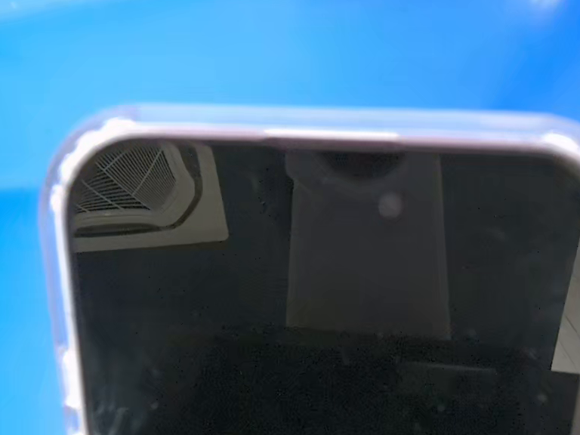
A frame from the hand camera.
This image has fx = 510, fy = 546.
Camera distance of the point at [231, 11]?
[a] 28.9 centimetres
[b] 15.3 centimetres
b
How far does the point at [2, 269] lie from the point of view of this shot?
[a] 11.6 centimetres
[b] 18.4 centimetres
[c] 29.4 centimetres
c
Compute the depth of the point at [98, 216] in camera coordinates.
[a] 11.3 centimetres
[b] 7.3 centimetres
b
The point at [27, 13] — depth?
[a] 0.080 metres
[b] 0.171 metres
b
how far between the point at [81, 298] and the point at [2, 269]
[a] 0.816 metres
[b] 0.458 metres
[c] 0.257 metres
c
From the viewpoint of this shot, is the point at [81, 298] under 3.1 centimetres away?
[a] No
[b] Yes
a
